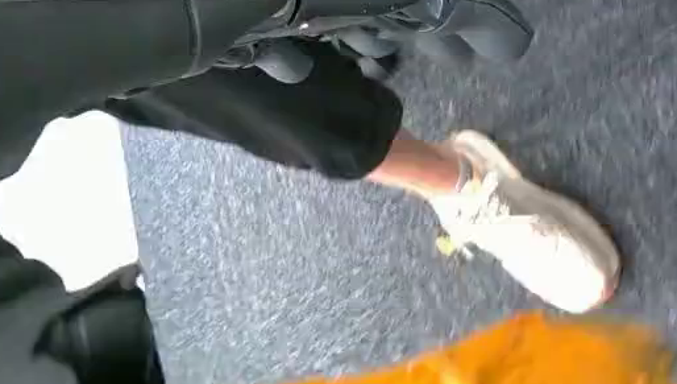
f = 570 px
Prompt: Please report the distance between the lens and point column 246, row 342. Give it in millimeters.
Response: 971mm

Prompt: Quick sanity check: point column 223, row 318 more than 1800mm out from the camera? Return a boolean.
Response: false

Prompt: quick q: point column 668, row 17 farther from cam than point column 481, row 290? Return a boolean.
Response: false

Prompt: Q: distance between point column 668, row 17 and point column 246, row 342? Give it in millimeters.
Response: 774mm

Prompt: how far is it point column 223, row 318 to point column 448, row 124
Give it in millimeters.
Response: 577mm

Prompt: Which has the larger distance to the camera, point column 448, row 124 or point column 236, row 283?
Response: point column 236, row 283

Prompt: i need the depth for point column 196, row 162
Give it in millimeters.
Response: 1124mm

